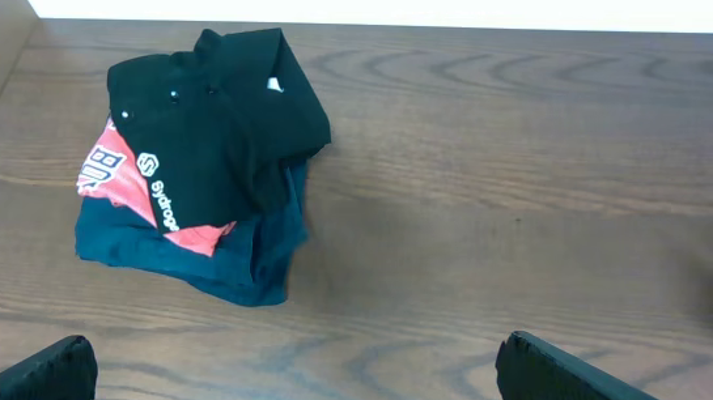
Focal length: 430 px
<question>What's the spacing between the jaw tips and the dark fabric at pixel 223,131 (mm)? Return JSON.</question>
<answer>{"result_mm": 362}</answer>
